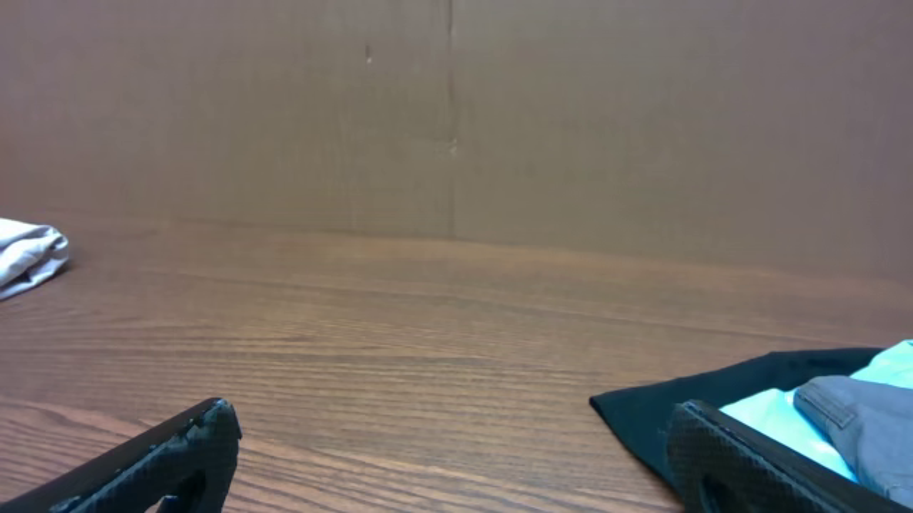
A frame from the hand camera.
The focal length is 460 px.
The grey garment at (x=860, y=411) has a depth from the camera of 11.8 inches.
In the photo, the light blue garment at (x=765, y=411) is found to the right of the gripper.
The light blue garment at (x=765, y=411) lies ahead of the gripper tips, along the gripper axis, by 7.3 inches.
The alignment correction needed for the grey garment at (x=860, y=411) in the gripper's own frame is 10.5 inches to the right and 5.8 inches down.
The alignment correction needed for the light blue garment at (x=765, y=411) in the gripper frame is 8.9 inches to the right and 6.7 inches down.
